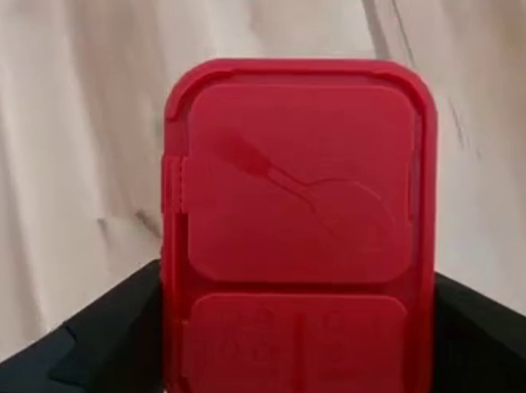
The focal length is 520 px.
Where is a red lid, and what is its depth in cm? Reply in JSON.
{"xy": [300, 163], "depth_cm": 8.6}
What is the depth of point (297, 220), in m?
0.086
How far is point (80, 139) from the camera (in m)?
0.302
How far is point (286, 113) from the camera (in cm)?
8.6
